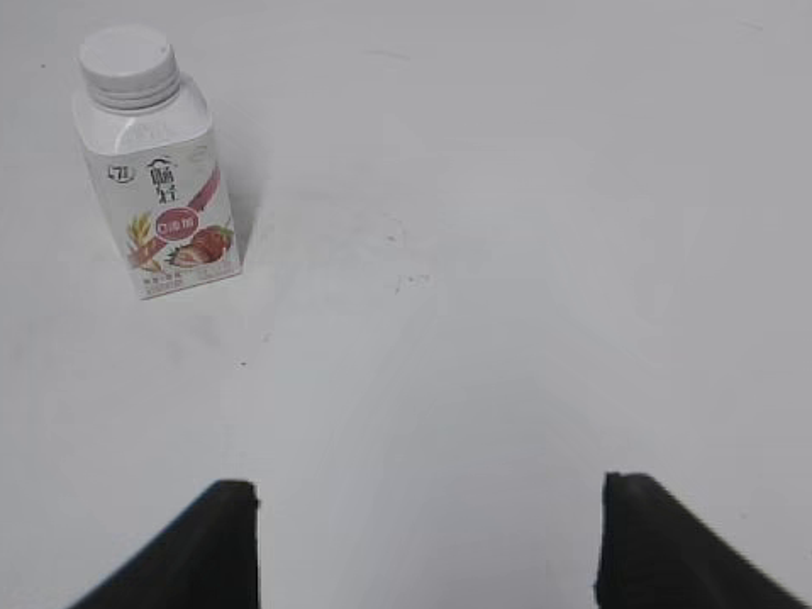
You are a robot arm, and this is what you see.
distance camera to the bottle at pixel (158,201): 0.378 m
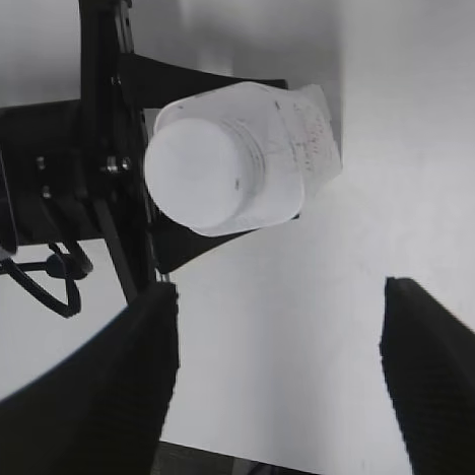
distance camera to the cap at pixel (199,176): 0.168 m
